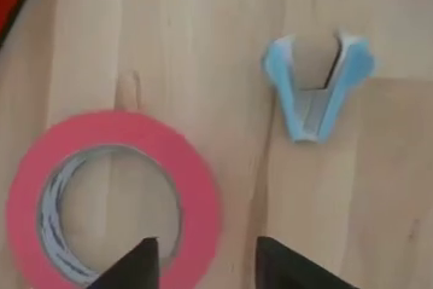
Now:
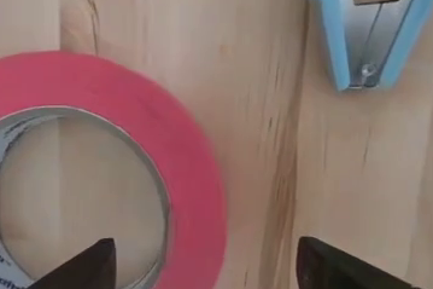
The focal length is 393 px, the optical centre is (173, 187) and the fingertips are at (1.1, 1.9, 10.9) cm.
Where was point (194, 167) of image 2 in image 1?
[200, 185]
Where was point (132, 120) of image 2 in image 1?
[160, 154]
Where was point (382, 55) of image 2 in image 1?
[318, 121]
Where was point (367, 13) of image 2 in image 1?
[307, 95]
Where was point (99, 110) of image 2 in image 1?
[140, 147]
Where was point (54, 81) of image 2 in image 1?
[113, 129]
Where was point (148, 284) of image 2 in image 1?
[166, 265]
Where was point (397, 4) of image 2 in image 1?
[326, 90]
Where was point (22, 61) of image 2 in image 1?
[90, 115]
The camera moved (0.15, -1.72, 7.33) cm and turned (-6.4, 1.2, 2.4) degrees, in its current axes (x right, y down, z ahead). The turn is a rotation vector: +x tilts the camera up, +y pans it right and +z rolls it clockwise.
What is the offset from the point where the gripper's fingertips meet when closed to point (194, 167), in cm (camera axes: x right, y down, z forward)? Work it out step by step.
In image 1: (200, 185)
Lens distortion: small
Corrected for the turn = (200, 185) rotated by (6.4, -1.2, -2.4) degrees = (191, 140)
Disparity in y = 140 - 167 = -27 px
Pixels from centre = 140 - 187 = -47 px
Depth = (focal length * move down - pixels from centre * move ahead) / disparity = (393 * (-1.72) - (-47) * 7.33) / (-27) = (-675.96 - (-344.51)) / (-27) = -331.45 / (-27) = 12.3 cm
Right of the camera = (x - centre x) * depth / focal length = (194 - 173) * 12.3 / 393 = 0.7 cm
Down from the camera = (y - centre y) * depth / focal length = (167 - 187) * 12.3 / 393 = -0.6 cm
From the fingertips = (right, down, depth) - fingertips = (0.7, -0.6, 12.3) - (1.1, 1.9, 10.9) = (-0.4, -2.5, 1.4) cm
Is that point where the fingertips would close? no
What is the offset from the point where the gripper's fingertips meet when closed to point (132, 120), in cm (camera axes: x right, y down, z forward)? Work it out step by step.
In image 1: (160, 154)
Lens distortion: small, but the shift is too small to rely on once the turn is undone
Depth ≈ 12.7 cm
Right of the camera = (x - centre x) * depth / focal length = (132 - 173) * 12.7 / 393 = -1.3 cm
Down from the camera = (y - centre y) * depth / focal length = (120 - 187) * 12.7 / 393 = -2.2 cm
From the fingertips = (right, down, depth) - fingertips = (-1.3, -2.2, 12.7) - (1.1, 1.9, 10.9) = (-2.4, -4.1, 1.8) cm
Is that point where the fingertips would close? no
